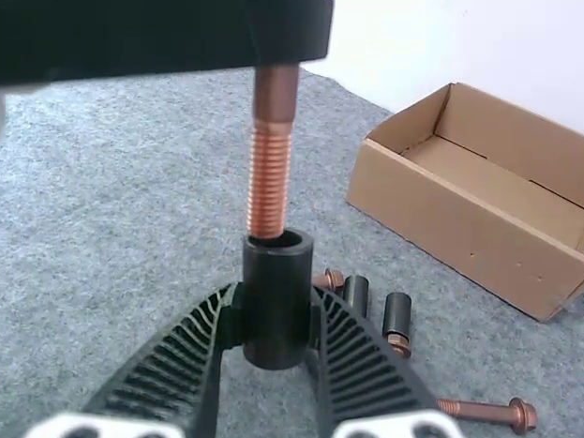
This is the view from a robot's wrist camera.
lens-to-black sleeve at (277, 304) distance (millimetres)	120
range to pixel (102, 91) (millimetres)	468
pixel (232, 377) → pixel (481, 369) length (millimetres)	166
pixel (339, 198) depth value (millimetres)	392
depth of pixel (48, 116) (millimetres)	422
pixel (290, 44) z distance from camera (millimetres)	87
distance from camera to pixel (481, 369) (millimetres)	284
